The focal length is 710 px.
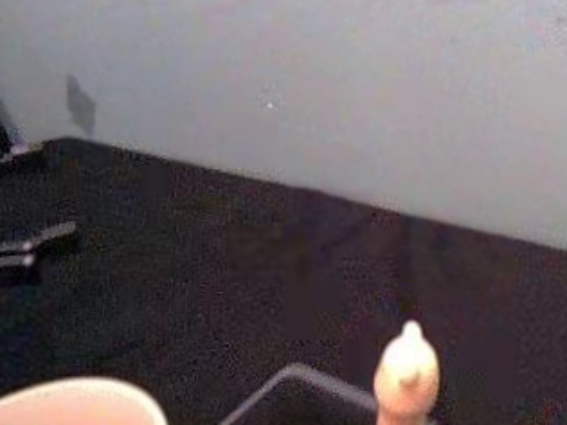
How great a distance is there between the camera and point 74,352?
51.1cm

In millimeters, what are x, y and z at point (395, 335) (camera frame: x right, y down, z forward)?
(70, 77, 436)

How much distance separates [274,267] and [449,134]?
164 millimetres

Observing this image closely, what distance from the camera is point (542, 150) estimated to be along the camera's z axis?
17.99 inches

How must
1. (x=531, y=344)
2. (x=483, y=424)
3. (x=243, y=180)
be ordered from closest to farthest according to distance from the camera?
1. (x=483, y=424)
2. (x=531, y=344)
3. (x=243, y=180)

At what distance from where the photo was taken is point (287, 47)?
584mm

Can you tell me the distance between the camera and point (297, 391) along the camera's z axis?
0.238 metres

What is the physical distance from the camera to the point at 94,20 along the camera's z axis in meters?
0.766

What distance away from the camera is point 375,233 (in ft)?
1.803

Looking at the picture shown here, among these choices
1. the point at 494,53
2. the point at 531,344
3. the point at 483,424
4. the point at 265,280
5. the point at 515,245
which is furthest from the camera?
the point at 265,280

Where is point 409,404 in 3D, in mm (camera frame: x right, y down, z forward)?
(32, 49, 175)

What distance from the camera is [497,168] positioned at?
1.609 ft

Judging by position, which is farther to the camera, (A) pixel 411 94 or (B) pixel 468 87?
(A) pixel 411 94

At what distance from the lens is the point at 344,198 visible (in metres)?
0.612

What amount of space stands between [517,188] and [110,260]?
0.339 m

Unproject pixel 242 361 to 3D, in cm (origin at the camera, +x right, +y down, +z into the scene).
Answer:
(-2.5, 9.5, 45.5)

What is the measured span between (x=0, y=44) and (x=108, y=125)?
201 millimetres

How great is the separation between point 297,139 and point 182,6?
15.5 centimetres

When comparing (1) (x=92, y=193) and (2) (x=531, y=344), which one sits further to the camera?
(1) (x=92, y=193)

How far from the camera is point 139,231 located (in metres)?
0.650

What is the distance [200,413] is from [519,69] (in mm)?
290

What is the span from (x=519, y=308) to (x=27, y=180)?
593 mm

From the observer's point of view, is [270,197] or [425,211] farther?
[270,197]
